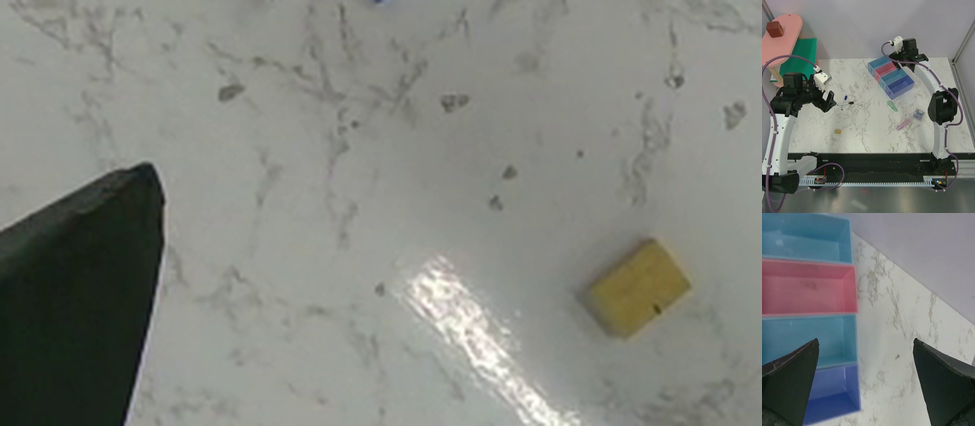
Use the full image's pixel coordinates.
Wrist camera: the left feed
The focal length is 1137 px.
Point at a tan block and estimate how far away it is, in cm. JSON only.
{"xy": [639, 286], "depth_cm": 40.7}
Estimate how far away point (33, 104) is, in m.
0.43
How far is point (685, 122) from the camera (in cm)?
42.1
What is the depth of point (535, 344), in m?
0.42
